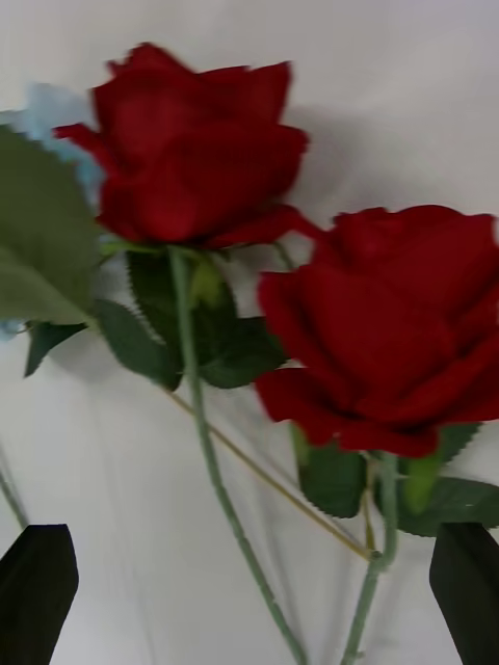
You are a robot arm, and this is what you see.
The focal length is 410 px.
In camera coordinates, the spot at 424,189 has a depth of 15 centimetres.
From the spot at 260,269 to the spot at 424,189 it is 7 centimetres.
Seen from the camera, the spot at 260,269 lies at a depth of 19 centimetres.
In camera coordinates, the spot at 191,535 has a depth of 26 centimetres.
